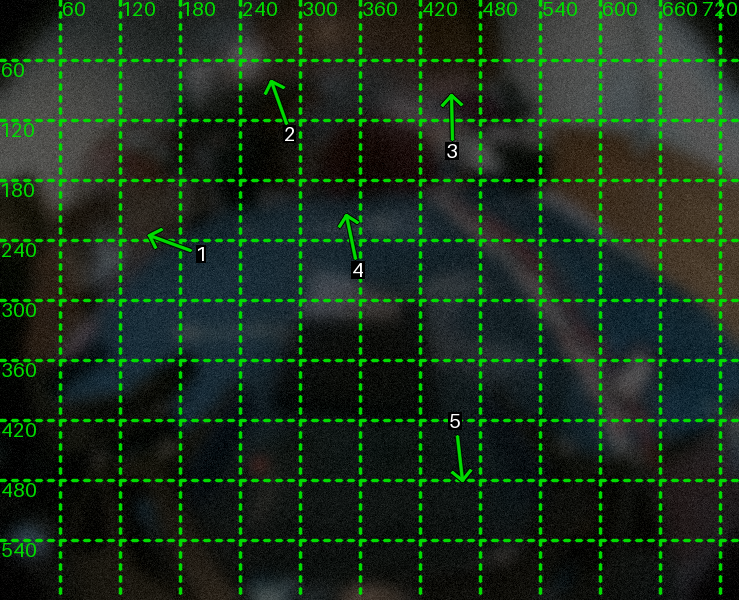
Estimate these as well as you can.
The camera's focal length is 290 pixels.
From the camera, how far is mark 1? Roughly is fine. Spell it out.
One hundred twenty-eight centimetres.

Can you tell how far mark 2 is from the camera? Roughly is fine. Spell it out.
One hundred fifty centimetres.

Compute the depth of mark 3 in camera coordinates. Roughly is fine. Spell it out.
One hundred thirty-seven centimetres.

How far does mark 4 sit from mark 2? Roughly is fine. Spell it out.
One hundred forty-eight centimetres.

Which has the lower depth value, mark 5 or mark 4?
Mark 5.

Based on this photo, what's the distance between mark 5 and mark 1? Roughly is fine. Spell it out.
One hundred eighty-four centimetres.

